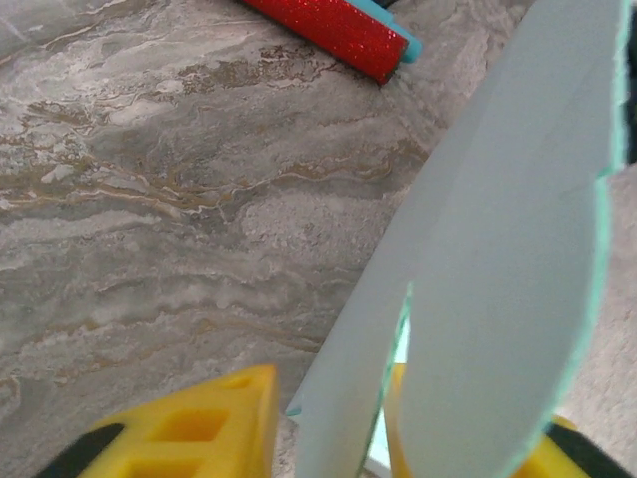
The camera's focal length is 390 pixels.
When you look at this photo, can you tell me which of the two, the point at 239,120 or the tube at pixel 329,29, is positioned farther away from the camera that took it?
the tube at pixel 329,29
Out of the point at 233,258 and the point at 408,177, which one is the farther away?
the point at 408,177
distance the point at 363,78 and the tube at pixel 329,29
4.8 centimetres
